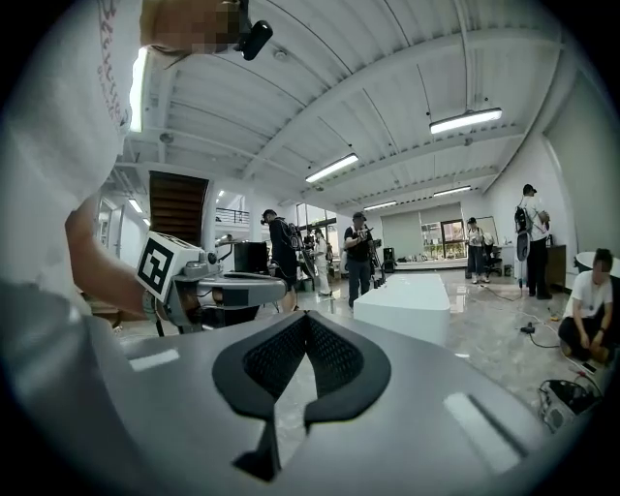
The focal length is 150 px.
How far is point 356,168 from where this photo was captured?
299.6 cm

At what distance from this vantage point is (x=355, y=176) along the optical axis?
120.60 inches

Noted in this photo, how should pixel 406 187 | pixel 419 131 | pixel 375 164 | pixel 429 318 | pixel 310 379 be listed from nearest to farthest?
pixel 429 318 < pixel 310 379 < pixel 419 131 < pixel 375 164 < pixel 406 187

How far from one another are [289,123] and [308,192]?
93.46 inches

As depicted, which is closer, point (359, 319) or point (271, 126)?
point (359, 319)

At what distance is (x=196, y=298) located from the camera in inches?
5.73

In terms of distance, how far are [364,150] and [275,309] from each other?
11.473 ft

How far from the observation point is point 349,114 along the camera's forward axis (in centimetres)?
161.2

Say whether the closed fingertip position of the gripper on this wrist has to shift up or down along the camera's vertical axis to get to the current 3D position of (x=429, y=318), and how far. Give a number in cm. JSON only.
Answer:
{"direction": "down", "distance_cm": 41.8}

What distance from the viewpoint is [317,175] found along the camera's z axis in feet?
8.881

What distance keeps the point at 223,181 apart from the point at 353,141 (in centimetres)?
272.8

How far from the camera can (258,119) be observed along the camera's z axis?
5.371 ft

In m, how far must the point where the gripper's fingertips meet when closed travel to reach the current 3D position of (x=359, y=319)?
1.216

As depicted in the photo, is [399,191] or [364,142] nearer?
[364,142]

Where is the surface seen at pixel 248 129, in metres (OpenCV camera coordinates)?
(-0.913, -1.792, 1.783)

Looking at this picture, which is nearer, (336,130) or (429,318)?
(429,318)

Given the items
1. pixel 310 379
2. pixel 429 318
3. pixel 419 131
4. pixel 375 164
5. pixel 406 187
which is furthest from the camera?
pixel 406 187

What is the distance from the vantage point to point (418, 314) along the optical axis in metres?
0.795

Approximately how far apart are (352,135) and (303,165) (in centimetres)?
119.3

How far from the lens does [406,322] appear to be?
0.849m

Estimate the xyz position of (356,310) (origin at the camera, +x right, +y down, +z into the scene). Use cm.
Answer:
(40.4, 53.1, 113.0)

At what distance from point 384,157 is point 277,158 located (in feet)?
7.115

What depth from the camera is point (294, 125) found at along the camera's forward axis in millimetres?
1649

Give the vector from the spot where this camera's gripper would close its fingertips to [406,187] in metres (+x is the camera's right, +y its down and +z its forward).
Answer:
(2.993, -1.867, 3.695)

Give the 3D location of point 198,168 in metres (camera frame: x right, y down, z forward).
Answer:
(-2.121, -1.517, 2.220)

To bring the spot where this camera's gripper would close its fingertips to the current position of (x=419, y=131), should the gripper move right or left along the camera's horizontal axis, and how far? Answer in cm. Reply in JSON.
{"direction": "right", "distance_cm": 185.0}

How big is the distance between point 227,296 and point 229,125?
2601 millimetres
